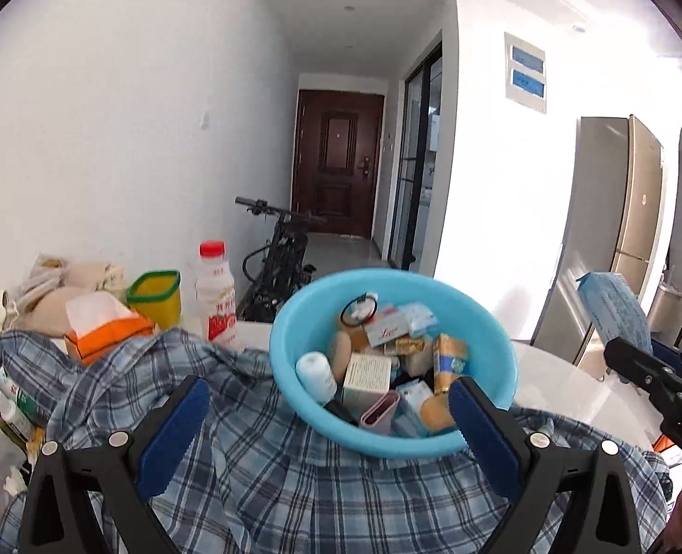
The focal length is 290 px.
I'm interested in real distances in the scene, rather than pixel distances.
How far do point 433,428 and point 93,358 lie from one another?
0.44m

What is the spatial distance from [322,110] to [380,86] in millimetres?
911

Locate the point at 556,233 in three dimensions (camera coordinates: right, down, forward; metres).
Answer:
(1.456, -0.316, 1.545)

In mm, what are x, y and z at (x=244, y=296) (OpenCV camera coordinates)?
(-753, 148, 2168)

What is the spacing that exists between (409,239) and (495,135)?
1451 millimetres

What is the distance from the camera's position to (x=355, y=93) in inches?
138.63

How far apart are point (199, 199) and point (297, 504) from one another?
1319mm

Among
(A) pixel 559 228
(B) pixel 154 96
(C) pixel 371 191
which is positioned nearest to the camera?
(B) pixel 154 96

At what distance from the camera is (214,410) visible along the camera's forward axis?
26.9 cm

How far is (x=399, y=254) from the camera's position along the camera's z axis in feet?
9.80

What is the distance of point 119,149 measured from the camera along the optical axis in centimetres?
59.8

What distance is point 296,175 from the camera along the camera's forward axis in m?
3.99

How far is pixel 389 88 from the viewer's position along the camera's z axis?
129.47 inches

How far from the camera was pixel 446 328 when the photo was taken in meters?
0.42

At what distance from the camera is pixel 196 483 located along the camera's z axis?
0.688 ft

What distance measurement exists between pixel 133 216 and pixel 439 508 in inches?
40.68

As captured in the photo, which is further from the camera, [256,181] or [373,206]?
[373,206]

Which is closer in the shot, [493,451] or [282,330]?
[493,451]

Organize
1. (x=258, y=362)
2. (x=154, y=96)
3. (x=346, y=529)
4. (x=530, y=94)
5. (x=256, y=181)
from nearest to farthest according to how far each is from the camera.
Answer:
(x=346, y=529) < (x=258, y=362) < (x=154, y=96) < (x=530, y=94) < (x=256, y=181)

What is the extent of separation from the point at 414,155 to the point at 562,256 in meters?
1.59

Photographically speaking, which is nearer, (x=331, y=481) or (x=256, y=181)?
(x=331, y=481)

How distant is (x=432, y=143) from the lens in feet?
7.45

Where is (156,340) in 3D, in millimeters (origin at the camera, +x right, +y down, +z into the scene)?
(-251, 84, 329)
